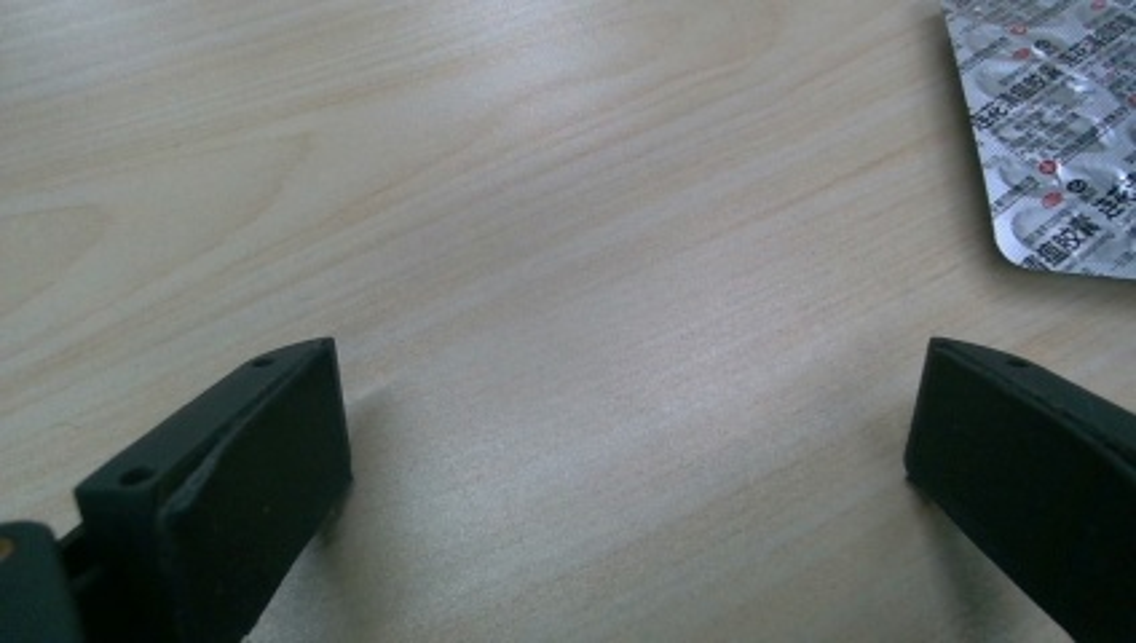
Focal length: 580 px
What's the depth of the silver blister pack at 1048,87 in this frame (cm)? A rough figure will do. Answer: 12 centimeters.
